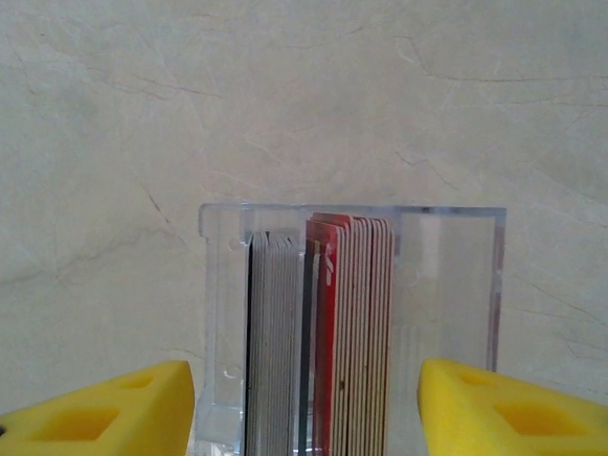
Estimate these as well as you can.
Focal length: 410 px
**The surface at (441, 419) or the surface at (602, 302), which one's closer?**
surface at (441, 419)

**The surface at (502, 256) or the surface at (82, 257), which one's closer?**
surface at (502, 256)

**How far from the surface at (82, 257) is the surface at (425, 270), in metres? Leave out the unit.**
0.172

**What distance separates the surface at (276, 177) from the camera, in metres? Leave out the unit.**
0.194

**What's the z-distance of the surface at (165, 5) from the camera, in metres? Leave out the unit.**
0.198

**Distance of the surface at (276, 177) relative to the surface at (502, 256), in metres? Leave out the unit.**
0.107

